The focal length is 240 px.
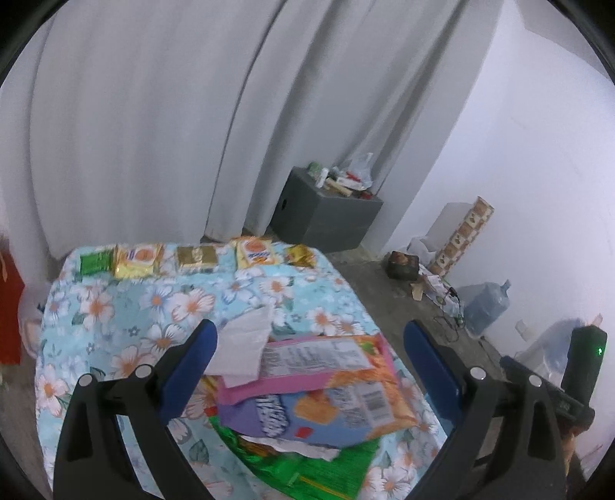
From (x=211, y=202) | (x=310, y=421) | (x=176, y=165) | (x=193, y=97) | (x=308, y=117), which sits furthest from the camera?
(x=211, y=202)

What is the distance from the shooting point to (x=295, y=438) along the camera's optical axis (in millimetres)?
144

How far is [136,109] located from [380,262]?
1636 millimetres

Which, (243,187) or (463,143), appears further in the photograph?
(463,143)

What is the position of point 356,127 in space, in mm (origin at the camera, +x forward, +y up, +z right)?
(1239, 780, 288)

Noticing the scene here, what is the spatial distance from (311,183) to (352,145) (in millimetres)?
446

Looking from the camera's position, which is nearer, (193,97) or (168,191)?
(193,97)

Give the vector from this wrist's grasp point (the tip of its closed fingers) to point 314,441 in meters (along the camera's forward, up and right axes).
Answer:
(0.015, -0.109, 0.005)

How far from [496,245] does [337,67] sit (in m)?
1.556

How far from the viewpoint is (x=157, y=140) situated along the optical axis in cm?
67.4

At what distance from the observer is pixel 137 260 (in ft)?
1.036

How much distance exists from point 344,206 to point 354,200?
6.9 cm

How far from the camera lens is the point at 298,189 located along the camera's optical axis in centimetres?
118.8

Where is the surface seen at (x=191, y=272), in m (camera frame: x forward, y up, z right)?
(0.361, -0.023, -0.194)

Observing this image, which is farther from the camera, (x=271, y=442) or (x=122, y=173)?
(x=122, y=173)

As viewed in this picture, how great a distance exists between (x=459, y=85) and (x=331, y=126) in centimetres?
89.6

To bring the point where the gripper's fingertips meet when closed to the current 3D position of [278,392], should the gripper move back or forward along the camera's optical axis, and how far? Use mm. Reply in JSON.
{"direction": "forward", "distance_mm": 46}

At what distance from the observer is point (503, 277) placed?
1.297 metres

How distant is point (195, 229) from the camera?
3.446ft

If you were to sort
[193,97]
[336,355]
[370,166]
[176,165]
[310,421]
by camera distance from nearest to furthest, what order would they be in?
[310,421] < [336,355] < [193,97] < [176,165] < [370,166]

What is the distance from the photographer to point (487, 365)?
1171 millimetres

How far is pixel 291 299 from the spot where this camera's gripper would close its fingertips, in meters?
0.276

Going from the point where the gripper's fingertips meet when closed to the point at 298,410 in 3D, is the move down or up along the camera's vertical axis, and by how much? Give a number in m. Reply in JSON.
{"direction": "down", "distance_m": 0.090}

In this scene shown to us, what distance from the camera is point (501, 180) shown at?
48.95 inches

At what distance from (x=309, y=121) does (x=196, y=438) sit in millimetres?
1110

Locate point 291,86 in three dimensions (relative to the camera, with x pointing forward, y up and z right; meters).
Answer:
(0.829, 0.741, -0.070)

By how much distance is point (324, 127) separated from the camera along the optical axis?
3.699ft
